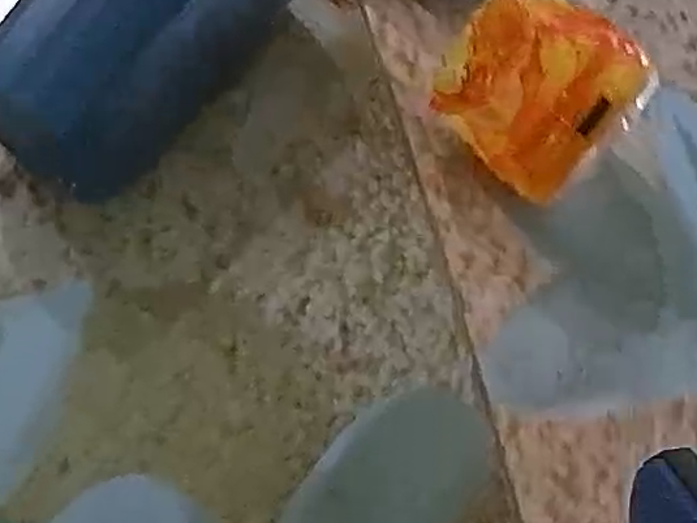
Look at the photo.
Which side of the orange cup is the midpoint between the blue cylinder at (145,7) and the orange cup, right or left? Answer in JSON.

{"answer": "left"}

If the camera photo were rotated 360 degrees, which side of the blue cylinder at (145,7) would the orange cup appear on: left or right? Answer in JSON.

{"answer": "right"}

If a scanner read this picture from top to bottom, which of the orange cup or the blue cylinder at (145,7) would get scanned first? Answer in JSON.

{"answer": "the blue cylinder"}

